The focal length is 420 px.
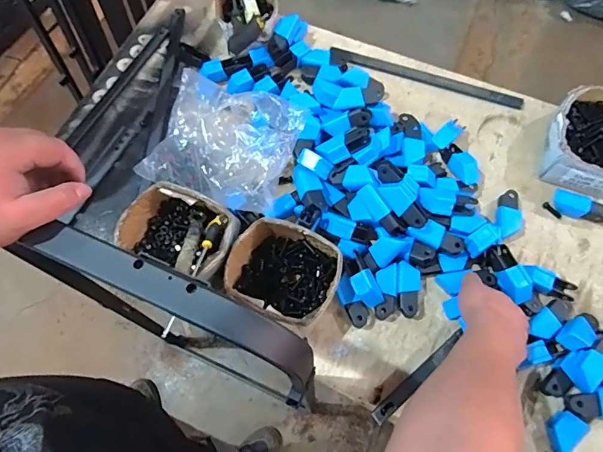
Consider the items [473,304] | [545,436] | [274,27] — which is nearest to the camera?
[473,304]

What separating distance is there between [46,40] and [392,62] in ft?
6.057

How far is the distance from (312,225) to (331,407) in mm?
923

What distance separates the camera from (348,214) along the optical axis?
695 mm

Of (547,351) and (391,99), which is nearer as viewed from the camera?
(547,351)

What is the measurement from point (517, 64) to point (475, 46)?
219 mm

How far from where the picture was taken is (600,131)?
731 millimetres

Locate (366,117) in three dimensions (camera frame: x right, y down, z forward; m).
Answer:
(0.109, -0.182, 0.706)

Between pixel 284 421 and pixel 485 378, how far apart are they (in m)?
1.086

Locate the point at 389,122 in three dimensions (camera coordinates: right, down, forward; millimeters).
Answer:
(155, -181, 736)

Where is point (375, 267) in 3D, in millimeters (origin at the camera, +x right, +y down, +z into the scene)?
(115, 64, 657)

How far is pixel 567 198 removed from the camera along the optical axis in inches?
27.73

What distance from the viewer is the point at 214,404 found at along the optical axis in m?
1.354

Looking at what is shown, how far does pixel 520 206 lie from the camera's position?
703 millimetres

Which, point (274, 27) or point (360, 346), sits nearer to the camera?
point (360, 346)

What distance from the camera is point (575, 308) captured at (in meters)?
0.662

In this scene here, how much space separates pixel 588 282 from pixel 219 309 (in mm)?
634

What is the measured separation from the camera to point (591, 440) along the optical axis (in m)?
0.600

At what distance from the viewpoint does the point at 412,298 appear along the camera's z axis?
2.105ft

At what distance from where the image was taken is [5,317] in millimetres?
1489

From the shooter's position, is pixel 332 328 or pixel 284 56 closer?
pixel 332 328

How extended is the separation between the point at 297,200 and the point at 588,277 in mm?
494

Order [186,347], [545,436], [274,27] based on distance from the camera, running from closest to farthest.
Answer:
[545,436] < [274,27] < [186,347]
